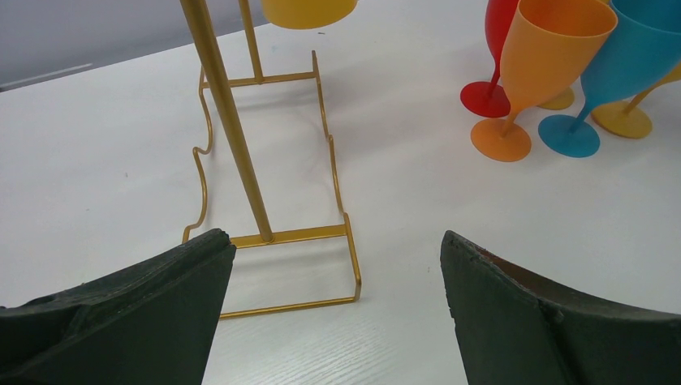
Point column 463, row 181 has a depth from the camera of 41.0 cm.
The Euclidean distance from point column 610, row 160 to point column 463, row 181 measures 19.1 cm.
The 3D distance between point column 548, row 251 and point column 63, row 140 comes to 59.8 cm.
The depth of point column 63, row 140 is 46.0 cm.
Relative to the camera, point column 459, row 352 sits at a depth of 30.3 cm.
